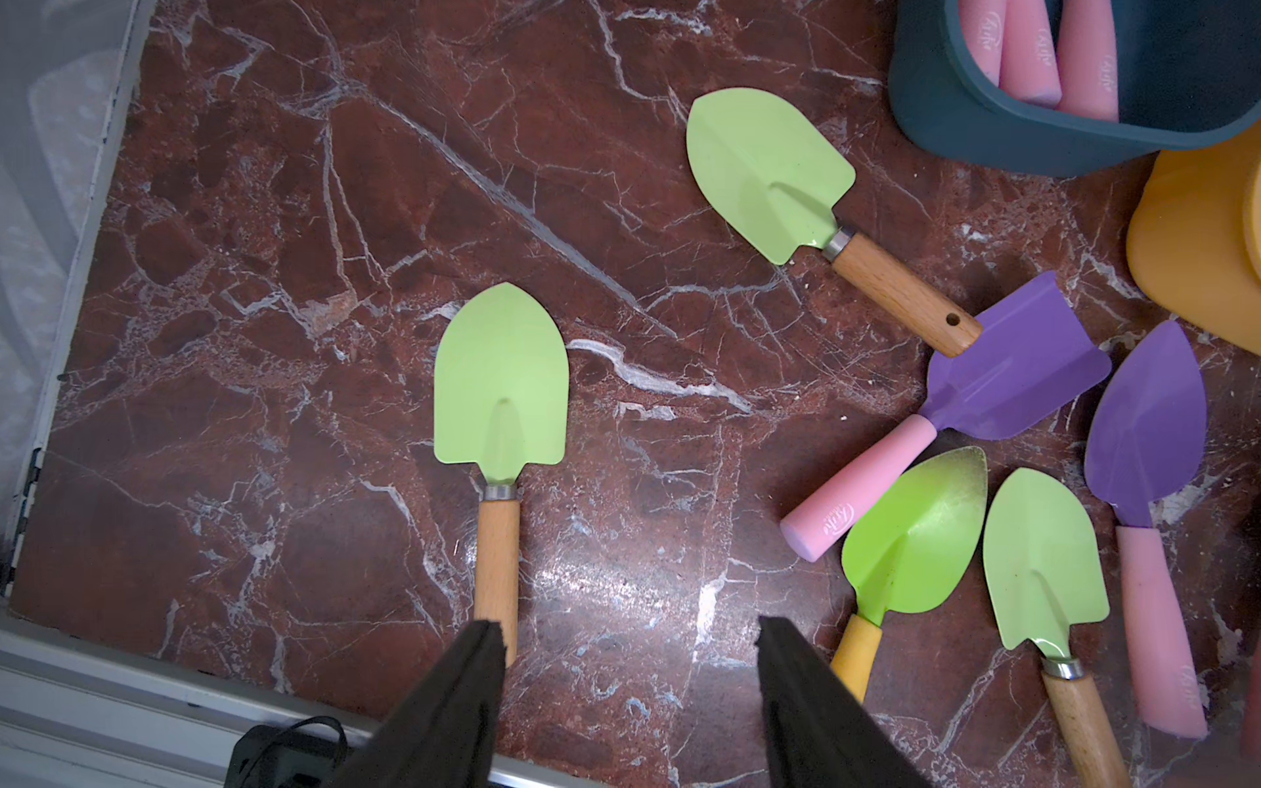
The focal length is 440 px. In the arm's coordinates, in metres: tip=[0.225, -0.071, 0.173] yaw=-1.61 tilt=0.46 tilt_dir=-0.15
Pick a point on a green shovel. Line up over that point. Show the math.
Green shovel: pixel (502, 388)
Where the gripper would land: (612, 479)
Error right in the picture ≈ -0.062 m
Error up in the picture ≈ 0.050 m
Picture right, in the arm's axes = (cos(yaw), sin(yaw)) = (cos(-1.61), sin(-1.61)) = (-0.039, -0.999)
Picture up, in the arm's axes = (-sin(yaw), cos(yaw)) = (0.999, -0.039)
Move = error right * picture right + error up * picture up = -0.062 * (-0.039, -0.999) + 0.050 * (0.999, -0.039) = (0.052, 0.060) m
Goal = tip + move = (0.225, -0.071) + (0.052, 0.060) = (0.277, -0.011) m
Distance to move = sqrt(0.052^2 + 0.060^2) = 0.079 m
Lined up already (within 0.02 m)? 0.079 >= 0.02, so no
